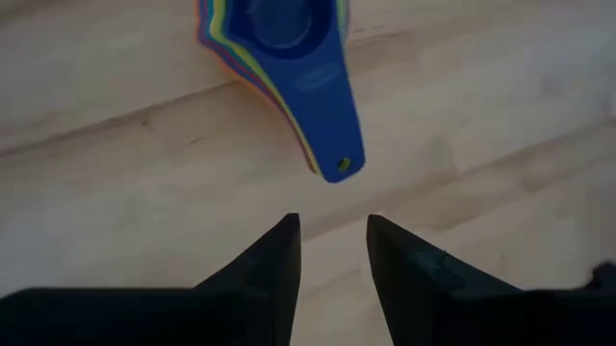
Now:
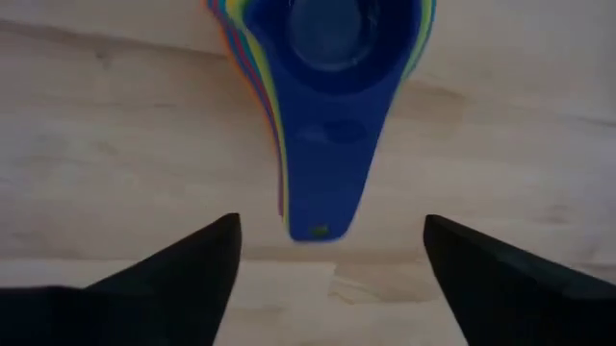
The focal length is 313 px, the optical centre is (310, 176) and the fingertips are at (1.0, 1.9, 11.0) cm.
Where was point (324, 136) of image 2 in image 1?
[310, 87]
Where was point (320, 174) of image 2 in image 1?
[321, 117]
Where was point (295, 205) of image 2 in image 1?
[318, 152]
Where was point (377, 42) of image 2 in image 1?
[313, 11]
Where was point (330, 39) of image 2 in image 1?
[284, 25]
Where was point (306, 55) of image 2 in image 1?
[274, 42]
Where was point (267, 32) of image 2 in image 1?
[244, 37]
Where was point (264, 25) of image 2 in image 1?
[239, 34]
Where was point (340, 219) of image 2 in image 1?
[353, 148]
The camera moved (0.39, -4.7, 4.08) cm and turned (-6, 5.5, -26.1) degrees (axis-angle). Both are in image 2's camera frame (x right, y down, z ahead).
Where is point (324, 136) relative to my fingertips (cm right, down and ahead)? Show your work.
Match in image 1: (310, 87)
Lens distortion: small
With the camera's turn undone = (310, 87) rotated by (6, -5.5, 26.1) degrees = (328, 54)
Disparity in y = 54 − 136 = -82 px
Pixels from centre = 54 − 176 = -122 px
Depth = (focal length × move down − pixels from centre × move ahead) / disparity = (313 × (-4.7) − (-122) × 4.08) / (-82) = (-1471.1 − (-497.76)) / (-82) = -973.34 / (-82) = 11.9 cm
Right of the camera = (x − centre x) × depth / focal length = (324 − 310) × 11.9 / 313 = 0.5 cm
Down from the camera = (y − centre y) × depth / focal length = (136 − 176) × 11.9 / 313 = -1.5 cm
From the fingertips = (right, down, depth) − fingertips = (0.5, -1.5, 11.9) − (1.0, 1.9, 11.0) = (-0.5, -3.4, 0.9) cm
If I closed now, would that point be between the fingertips? no
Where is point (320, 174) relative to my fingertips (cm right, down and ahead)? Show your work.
Match in image 1: (321, 117)
Lens distortion: small
With the camera's turn undone = (321, 117) rotated by (6, -5.5, 26.1) degrees = (325, 88)
Disparity in y = 88 − 174 = -86 px
Pixels from centre = 88 − 176 = -88 px
Depth = (focal length × move down − pixels from centre × move ahead) / disparity = (313 × (-4.7) − (-88) × 4.08) / (-86) = (-1471.1 − (-359.04)) / (-86) = -1112.06 / (-86) = 12.9 cm
Right of the camera = (x − centre x) × depth / focal length = (320 − 310) × 12.9 / 313 = 0.4 cm
Down from the camera = (y − centre y) × depth / focal length = (174 − 176) × 12.9 / 313 = -0.1 cm
From the fingertips = (right, down, depth) − fingertips = (0.4, -0.1, 12.9) − (1.0, 1.9, 11.0) = (-0.6, -2.0, 1.9) cm
If I closed now, would that point be between the fingertips? no
